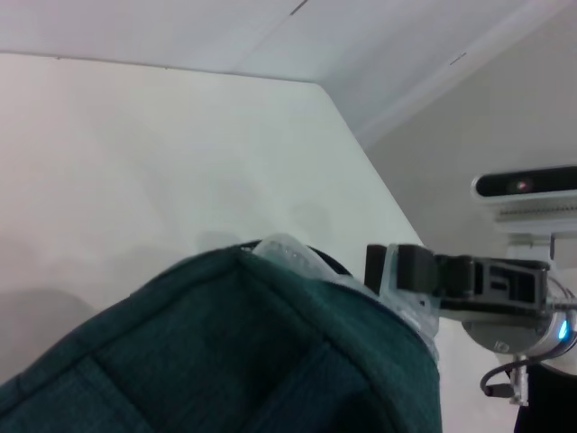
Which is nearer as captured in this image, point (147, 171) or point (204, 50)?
point (147, 171)

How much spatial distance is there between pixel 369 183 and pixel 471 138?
0.592 m

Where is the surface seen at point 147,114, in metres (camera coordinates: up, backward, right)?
(0.094, -0.492, -0.121)

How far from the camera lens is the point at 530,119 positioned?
124.1 cm

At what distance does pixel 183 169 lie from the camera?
0.490 meters

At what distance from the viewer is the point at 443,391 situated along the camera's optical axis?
644mm

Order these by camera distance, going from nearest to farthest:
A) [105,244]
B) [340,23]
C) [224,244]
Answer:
[105,244]
[224,244]
[340,23]

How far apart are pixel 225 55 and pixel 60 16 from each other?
0.744 ft

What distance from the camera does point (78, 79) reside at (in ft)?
1.465

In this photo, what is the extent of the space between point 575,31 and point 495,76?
0.588ft

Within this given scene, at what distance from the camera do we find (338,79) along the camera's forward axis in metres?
0.886

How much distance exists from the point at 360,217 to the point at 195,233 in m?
0.321

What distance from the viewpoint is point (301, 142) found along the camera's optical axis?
0.709 m

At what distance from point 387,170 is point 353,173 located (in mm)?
632

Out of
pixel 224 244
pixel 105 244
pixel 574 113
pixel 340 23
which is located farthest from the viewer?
pixel 574 113

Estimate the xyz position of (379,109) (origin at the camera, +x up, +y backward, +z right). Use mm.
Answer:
(233, -1175, 205)

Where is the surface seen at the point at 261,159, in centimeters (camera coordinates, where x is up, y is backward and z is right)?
(6.6, -60.5, -2.4)

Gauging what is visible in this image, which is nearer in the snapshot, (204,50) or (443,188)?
(204,50)

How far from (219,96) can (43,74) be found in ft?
0.720

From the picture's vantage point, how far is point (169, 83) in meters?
0.544

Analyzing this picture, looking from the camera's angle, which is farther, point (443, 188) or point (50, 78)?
point (443, 188)

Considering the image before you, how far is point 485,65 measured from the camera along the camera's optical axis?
1.261 meters

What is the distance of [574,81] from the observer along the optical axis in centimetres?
120.3
